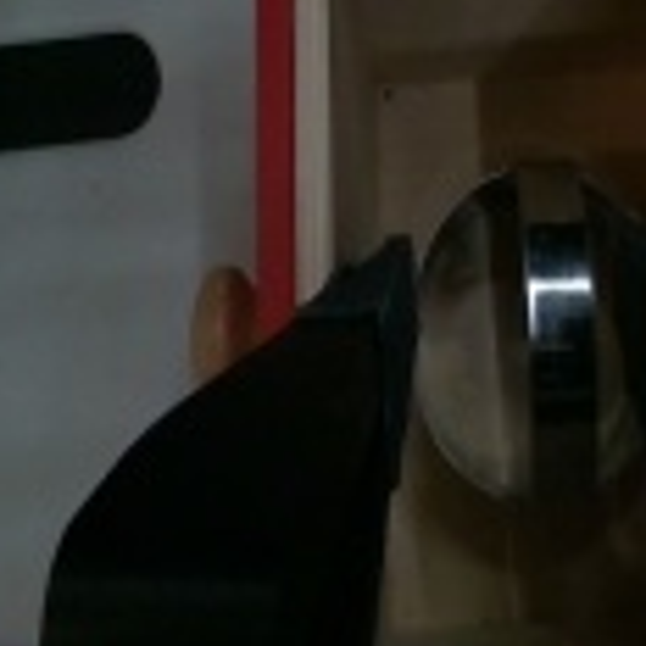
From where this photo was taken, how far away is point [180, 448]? That's 3.5 in.
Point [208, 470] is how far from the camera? Point [208, 470] sits about 3.4 in away.
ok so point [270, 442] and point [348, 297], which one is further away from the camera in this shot Farther: point [348, 297]
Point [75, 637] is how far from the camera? Looks like 3.0 in.
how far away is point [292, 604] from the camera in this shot 3.0 in or so.
